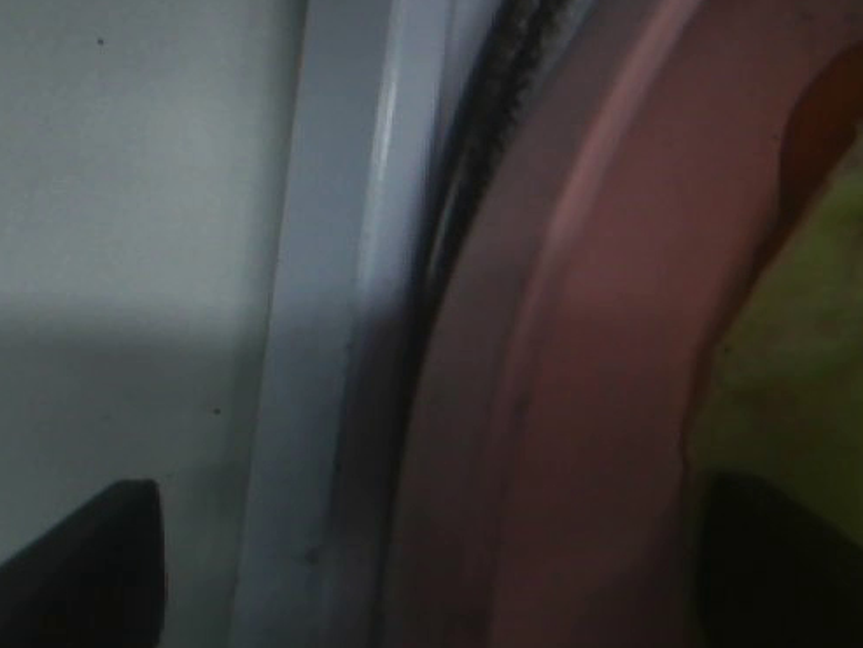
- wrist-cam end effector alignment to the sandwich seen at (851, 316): Right by 6 cm and up by 3 cm
